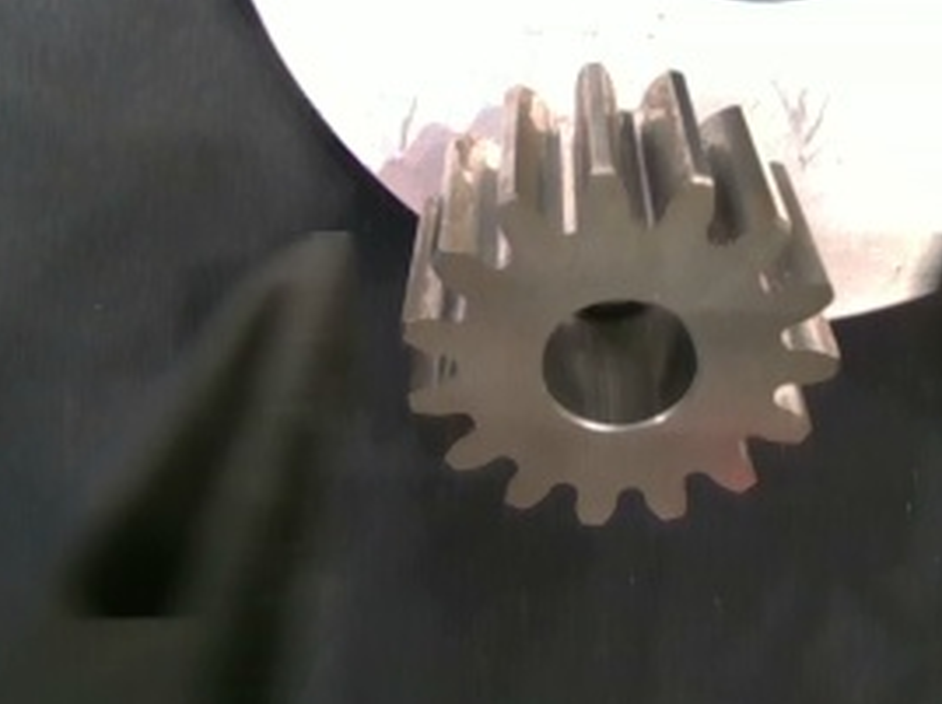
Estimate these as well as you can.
the gear real width - 0.040 metres.
the gear distance from lens - 0.107 metres.
